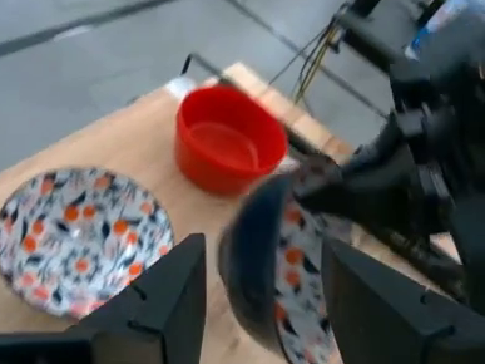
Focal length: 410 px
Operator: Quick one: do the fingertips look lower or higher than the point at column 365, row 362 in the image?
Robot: higher
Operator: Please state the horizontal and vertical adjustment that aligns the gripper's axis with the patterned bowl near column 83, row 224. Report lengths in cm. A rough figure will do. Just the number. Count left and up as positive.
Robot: (13, -8)
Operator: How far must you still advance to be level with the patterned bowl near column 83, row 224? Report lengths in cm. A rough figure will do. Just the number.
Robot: 19
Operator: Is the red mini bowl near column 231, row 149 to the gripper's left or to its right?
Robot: left
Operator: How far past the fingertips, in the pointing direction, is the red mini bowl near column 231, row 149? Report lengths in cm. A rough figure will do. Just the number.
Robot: 36
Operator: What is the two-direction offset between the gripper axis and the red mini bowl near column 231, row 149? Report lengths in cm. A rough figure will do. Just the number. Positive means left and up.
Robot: (1, -7)
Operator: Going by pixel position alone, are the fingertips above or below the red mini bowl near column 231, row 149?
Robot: below
